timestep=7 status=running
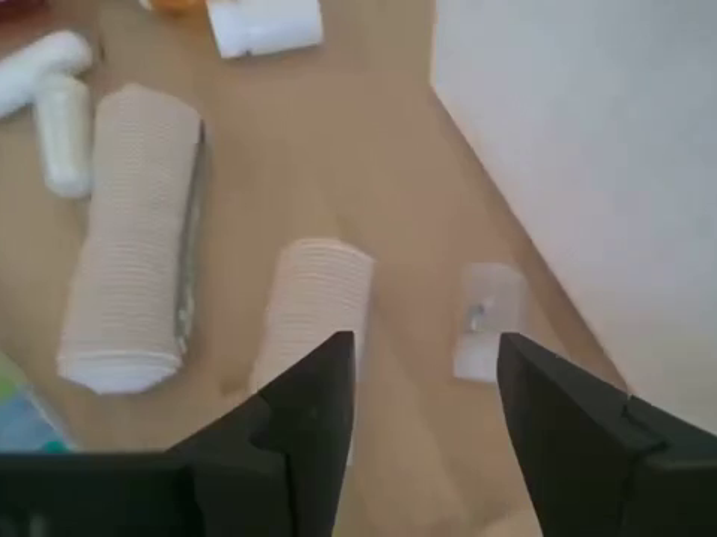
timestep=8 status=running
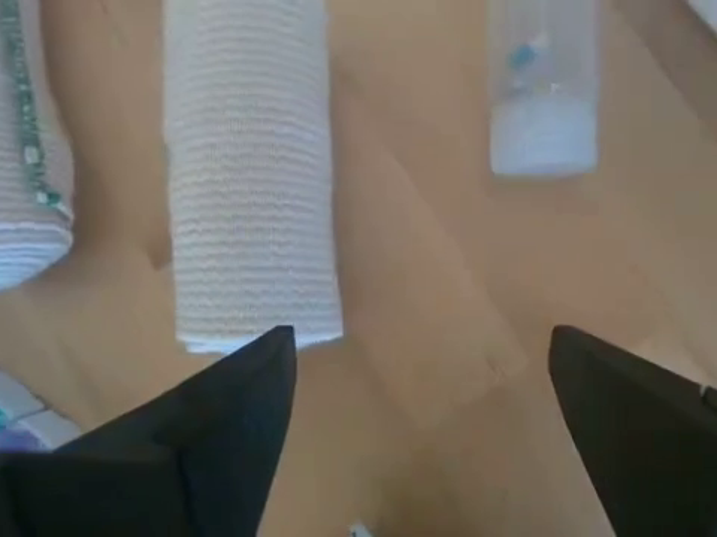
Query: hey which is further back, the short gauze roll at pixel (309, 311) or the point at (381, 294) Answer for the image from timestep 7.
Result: the point at (381, 294)
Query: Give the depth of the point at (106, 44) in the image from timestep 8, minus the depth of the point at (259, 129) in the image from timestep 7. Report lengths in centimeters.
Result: -13.4 centimeters
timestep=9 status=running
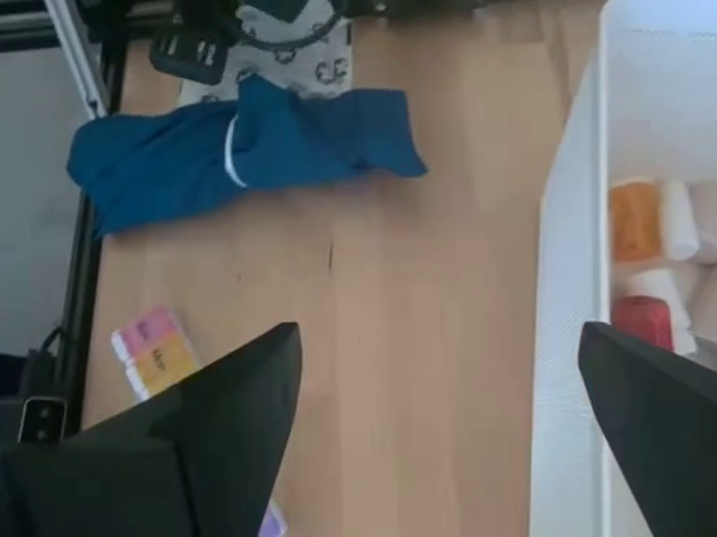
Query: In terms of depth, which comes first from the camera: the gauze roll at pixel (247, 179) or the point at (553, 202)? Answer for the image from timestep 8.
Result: the gauze roll at pixel (247, 179)
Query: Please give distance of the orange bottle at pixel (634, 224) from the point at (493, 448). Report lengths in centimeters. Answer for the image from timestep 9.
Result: 22.3 centimeters
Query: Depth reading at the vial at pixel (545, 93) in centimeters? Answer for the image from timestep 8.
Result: 14.5 centimeters
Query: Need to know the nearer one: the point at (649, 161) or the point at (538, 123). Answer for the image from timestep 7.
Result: the point at (649, 161)
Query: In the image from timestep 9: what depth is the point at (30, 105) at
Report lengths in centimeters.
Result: 157.4 centimeters
